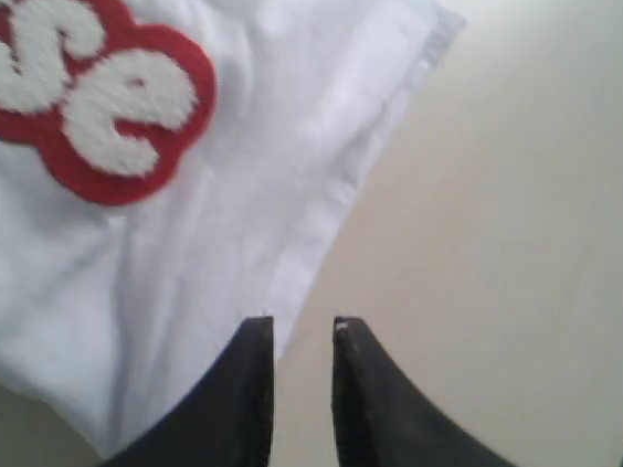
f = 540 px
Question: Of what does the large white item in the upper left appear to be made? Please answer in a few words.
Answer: Soft fabric

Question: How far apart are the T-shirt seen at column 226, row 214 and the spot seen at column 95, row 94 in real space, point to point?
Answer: It's about 70 mm.

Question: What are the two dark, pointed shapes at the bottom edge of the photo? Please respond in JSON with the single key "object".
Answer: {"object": "gripper fingers"}

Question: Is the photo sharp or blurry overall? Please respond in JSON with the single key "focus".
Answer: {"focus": "blurry"}

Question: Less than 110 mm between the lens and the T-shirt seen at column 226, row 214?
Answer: no

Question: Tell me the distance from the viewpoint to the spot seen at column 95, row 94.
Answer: Estimated at 207 mm.

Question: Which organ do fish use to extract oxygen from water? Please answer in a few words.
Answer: Their gills

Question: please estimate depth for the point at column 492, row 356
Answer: Roughly 292 mm.

